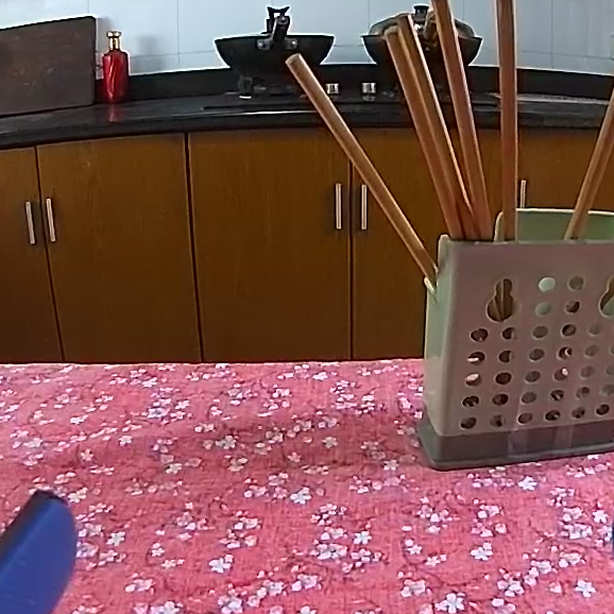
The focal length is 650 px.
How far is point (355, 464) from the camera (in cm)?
38.5
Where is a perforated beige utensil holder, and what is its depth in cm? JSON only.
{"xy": [536, 326], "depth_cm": 35.1}
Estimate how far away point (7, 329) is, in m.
1.57
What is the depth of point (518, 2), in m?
1.85
